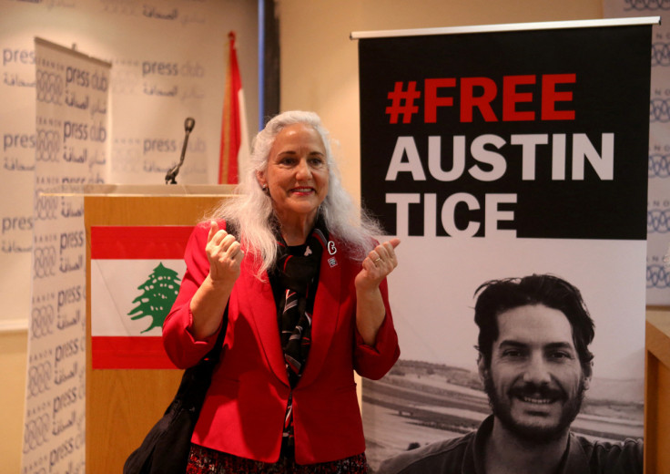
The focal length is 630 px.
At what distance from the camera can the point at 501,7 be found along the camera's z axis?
11.9ft

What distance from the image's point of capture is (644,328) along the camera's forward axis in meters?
2.15

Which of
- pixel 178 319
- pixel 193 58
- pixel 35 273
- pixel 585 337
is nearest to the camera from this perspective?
pixel 178 319

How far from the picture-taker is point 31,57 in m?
3.47

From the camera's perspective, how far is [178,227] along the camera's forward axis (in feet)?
7.17

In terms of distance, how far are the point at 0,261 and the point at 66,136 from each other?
859 mm

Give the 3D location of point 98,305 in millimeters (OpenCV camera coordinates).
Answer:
(-816, 237, 2186)

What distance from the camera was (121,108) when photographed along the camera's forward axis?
3.98 m

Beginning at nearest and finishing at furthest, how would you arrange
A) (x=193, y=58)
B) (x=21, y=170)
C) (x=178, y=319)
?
1. (x=178, y=319)
2. (x=21, y=170)
3. (x=193, y=58)

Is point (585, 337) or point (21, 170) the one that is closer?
point (585, 337)

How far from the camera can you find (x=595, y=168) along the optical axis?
2137mm

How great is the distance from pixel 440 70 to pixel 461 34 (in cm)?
14

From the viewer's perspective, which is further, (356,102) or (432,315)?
(356,102)

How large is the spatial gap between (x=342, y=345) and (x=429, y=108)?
100 centimetres

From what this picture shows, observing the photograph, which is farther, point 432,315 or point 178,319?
point 432,315

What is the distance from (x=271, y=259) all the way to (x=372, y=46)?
40.5 inches

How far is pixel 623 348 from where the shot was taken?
7.10 feet

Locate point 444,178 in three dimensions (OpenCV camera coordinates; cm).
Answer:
(38, -20, 221)

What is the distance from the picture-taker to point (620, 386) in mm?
2166

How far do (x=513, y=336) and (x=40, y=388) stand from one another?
83.7 inches

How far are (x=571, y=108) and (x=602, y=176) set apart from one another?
250mm

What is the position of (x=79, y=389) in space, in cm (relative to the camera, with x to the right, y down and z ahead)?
(-131, 78, 324)

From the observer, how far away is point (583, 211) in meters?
2.15
